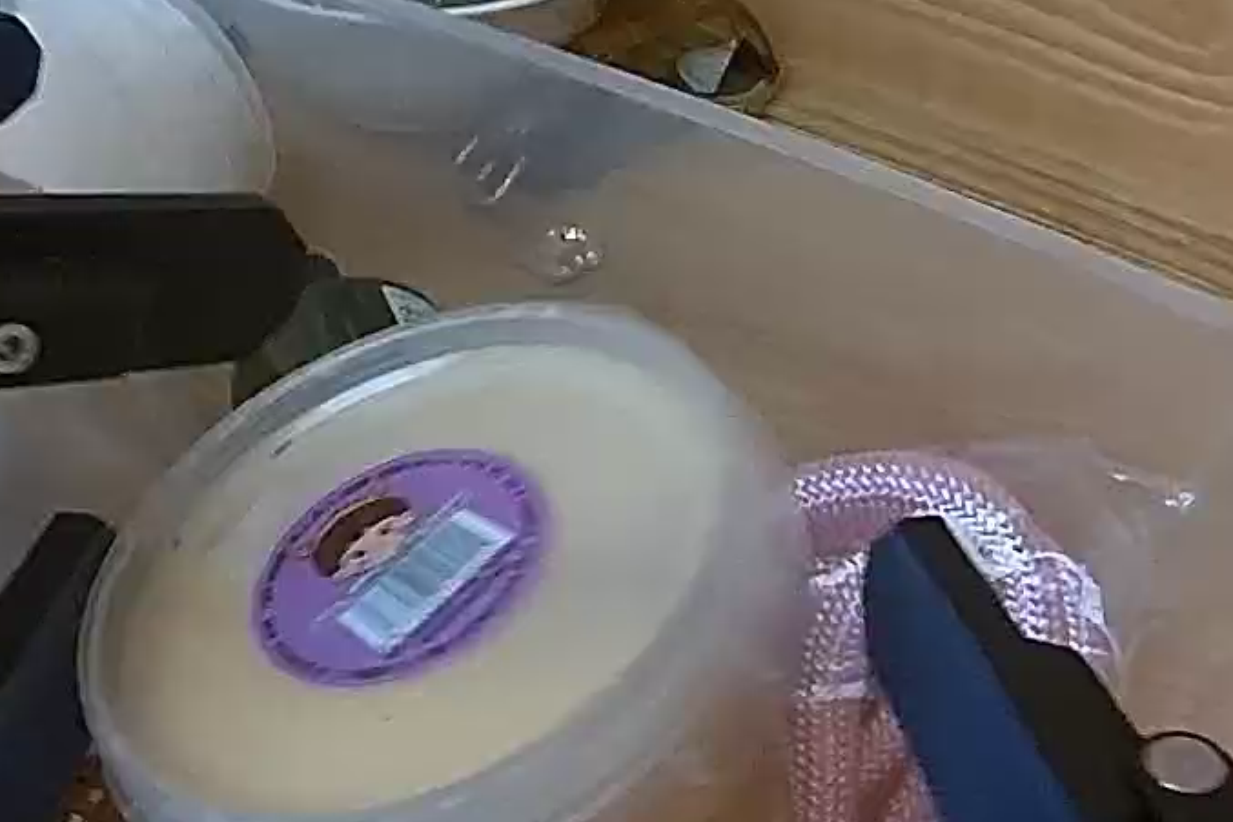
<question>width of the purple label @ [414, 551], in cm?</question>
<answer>~2.9cm</answer>
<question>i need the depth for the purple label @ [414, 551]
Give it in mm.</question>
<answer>~98mm</answer>
